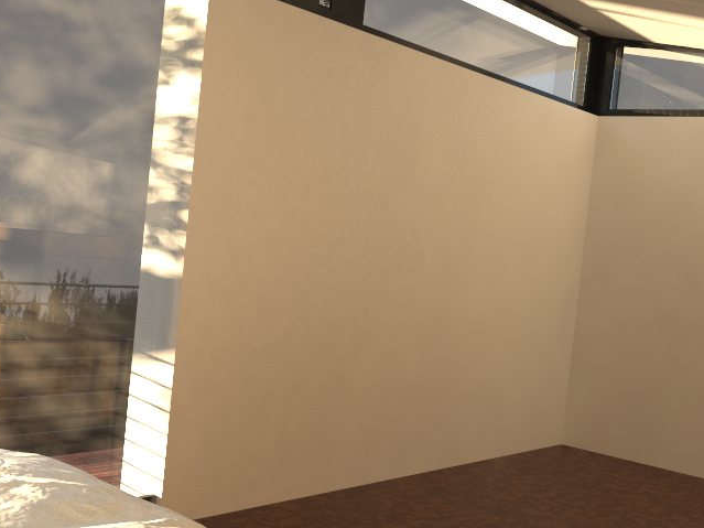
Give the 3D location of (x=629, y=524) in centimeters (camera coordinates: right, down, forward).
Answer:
(121, 113, 415)

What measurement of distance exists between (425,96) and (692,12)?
1321 mm

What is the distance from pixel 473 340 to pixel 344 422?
100 centimetres

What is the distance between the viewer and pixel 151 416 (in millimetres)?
3524

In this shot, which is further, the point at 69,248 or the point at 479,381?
the point at 479,381

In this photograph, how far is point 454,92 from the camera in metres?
4.64

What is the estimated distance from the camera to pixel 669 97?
553 centimetres

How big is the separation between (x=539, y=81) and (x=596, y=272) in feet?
3.89

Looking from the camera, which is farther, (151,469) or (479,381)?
(479,381)

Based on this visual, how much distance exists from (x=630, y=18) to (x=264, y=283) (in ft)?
8.35

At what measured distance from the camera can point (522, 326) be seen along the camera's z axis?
17.4ft

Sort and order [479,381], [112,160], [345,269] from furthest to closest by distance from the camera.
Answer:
[479,381] > [345,269] > [112,160]

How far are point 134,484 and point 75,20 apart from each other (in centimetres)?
159

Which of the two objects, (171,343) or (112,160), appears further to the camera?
(171,343)

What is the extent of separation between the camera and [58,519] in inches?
66.9

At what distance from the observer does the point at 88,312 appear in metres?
3.29

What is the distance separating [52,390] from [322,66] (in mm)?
1650

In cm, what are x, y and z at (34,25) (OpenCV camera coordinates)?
(-96, -73, 306)

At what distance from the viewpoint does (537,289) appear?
5.39 m

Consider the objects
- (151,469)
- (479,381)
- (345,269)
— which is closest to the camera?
(151,469)

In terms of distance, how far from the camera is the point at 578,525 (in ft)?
13.3

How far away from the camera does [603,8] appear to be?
16.2ft

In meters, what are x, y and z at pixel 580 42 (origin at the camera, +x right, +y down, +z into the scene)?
(1.34, -1.30, 5.67)
